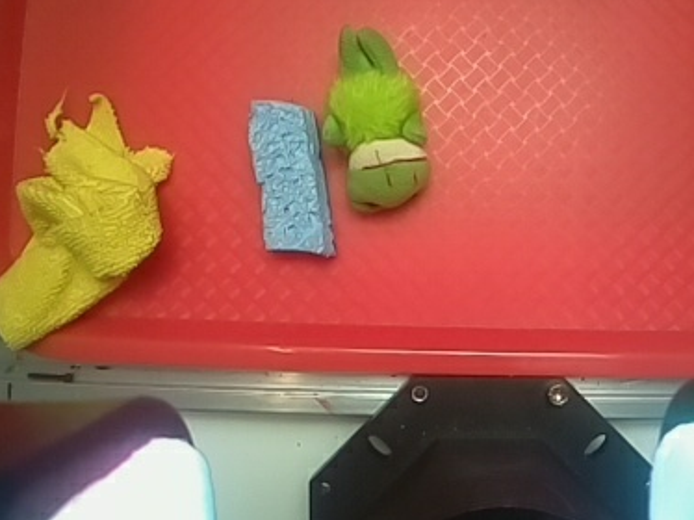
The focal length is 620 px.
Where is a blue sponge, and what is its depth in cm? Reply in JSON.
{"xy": [292, 177], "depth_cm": 26.9}
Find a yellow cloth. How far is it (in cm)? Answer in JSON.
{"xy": [80, 216], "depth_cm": 24.9}
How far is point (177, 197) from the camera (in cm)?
28.7
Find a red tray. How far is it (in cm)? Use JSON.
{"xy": [628, 220], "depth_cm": 28.7}
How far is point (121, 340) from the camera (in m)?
0.274
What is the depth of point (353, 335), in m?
0.278
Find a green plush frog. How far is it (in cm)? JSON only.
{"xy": [373, 119], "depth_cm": 25.7}
